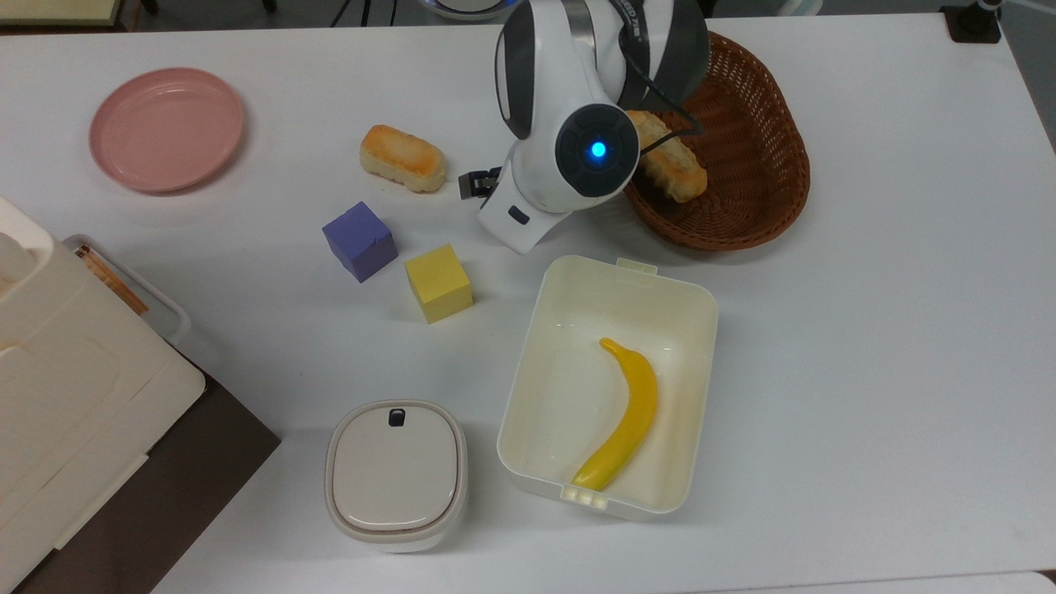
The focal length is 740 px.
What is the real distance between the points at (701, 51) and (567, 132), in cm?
15.1
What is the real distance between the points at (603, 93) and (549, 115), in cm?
4.6
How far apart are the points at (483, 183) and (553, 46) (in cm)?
23.8
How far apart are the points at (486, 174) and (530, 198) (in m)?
0.170
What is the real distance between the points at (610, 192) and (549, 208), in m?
0.109
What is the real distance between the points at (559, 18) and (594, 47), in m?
0.036
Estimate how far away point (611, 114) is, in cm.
56.5
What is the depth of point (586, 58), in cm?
58.4
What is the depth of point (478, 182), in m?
0.797
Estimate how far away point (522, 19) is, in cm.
59.9
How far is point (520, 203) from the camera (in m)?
0.702
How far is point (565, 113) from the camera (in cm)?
56.3
